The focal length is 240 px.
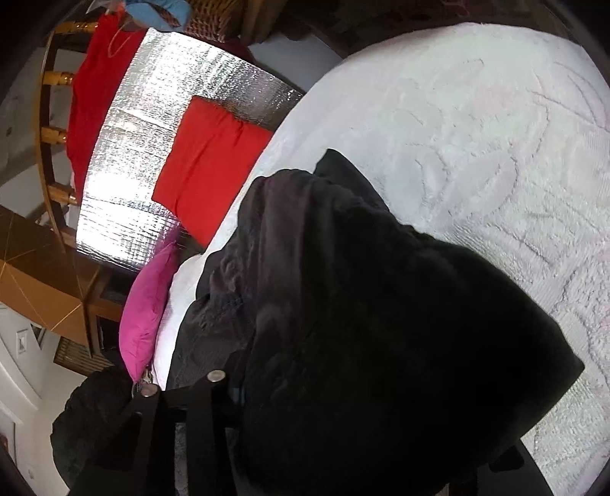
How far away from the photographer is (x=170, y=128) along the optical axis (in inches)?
23.23

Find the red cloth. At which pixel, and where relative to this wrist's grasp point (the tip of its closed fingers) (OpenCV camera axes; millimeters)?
(214, 163), offset (-265, -328, 437)

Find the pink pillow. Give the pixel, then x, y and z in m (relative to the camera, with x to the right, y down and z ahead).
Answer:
[149,313], at (-0.392, 0.110, 0.470)

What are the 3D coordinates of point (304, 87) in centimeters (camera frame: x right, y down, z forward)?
(-1.7, -64.0, 64.5)

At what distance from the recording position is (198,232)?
24.96 inches

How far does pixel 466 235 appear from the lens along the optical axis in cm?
9.1

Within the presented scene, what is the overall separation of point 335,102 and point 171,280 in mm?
625

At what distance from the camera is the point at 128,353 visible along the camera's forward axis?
20.55 inches

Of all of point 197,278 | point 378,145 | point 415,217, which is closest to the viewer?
point 415,217

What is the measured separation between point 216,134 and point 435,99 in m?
0.611

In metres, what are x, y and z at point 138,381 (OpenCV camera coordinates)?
(-0.584, 0.388, 0.575)

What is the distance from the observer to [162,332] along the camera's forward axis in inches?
20.92

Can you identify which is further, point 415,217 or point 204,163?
point 204,163

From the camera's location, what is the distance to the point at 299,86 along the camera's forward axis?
2.101 feet

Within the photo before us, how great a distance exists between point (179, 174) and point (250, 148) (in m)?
0.274

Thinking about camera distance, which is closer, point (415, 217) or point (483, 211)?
point (483, 211)

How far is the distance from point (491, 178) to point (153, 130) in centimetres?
90.6

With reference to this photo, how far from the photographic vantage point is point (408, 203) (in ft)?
0.406

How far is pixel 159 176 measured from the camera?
26.11 inches

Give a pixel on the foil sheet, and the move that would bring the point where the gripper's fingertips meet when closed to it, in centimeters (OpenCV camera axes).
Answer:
(153, 125), offset (-53.7, -52.8, 42.8)
